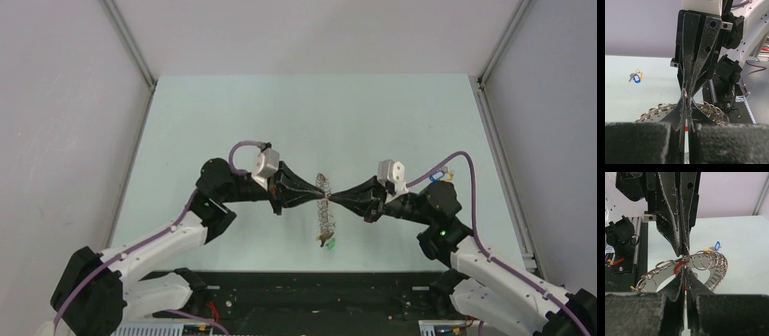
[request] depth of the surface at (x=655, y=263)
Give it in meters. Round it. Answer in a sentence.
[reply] The camera sees the surface at (x=655, y=263) at a depth of 0.50 meters.
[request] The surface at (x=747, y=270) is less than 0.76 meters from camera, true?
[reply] Yes
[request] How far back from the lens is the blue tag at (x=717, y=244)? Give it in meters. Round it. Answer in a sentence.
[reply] The depth of the blue tag at (x=717, y=244) is 0.59 meters.
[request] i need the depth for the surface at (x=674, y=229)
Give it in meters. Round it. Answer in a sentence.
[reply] The surface at (x=674, y=229) sits 0.15 meters from the camera.
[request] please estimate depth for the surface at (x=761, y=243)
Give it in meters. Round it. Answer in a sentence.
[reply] Seen from the camera, the surface at (x=761, y=243) lies at a depth of 0.63 meters.
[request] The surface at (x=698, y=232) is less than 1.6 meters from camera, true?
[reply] Yes
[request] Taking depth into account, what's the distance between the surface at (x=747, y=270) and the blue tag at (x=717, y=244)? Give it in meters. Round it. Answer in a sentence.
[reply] The distance of the surface at (x=747, y=270) from the blue tag at (x=717, y=244) is about 0.16 meters.
